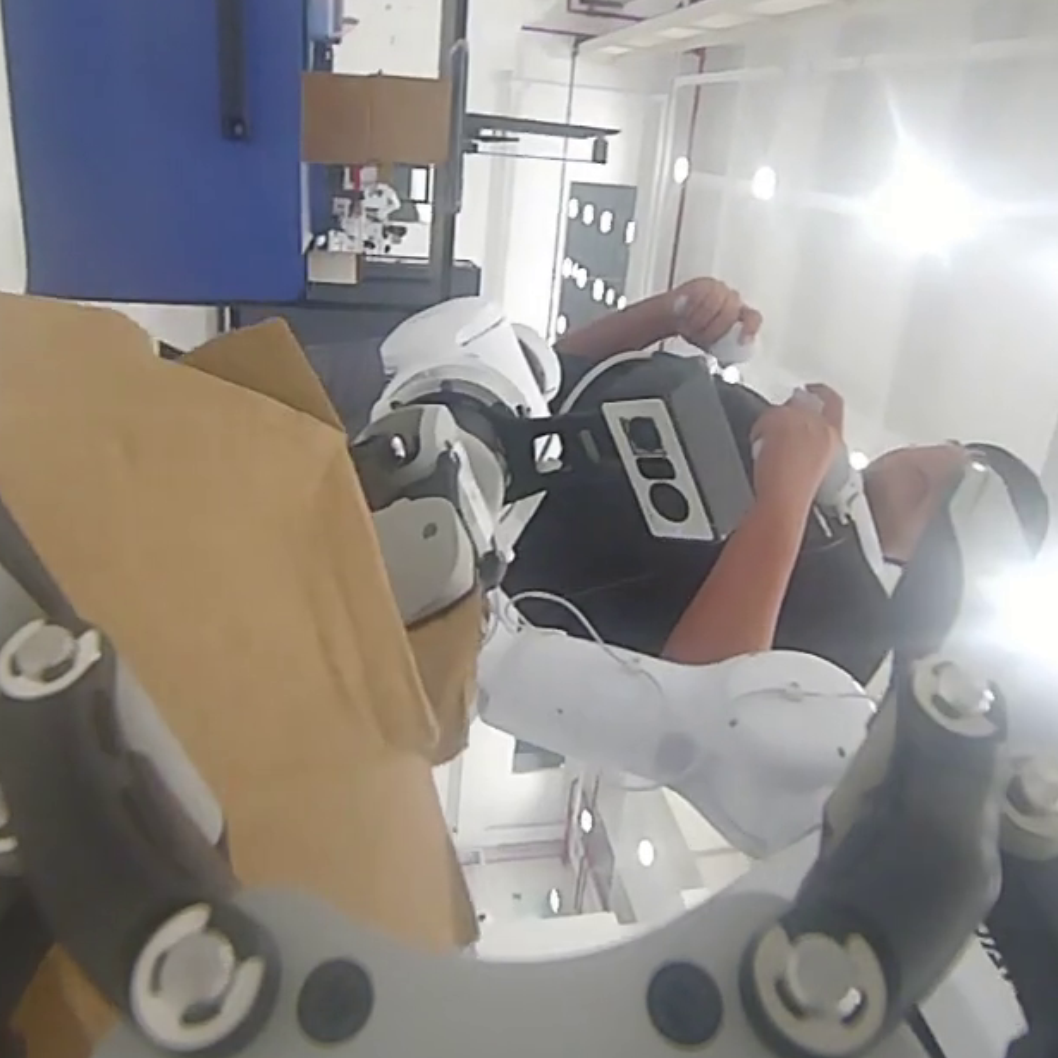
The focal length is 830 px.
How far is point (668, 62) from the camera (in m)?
8.255
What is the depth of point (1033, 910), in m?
0.080
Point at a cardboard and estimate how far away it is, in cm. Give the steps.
Position in the image: (356, 121)
Endpoints: (376, 163), (378, 75)
Span in pixels = √((378 − 376)² + (163 − 75)²) = 88 px
Physical span ≈ 8.2 cm
Distance from the camera = focal length × physical span / span in pixels = 830 × 8.2 / 88 = 77.3 cm
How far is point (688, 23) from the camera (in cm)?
741.7
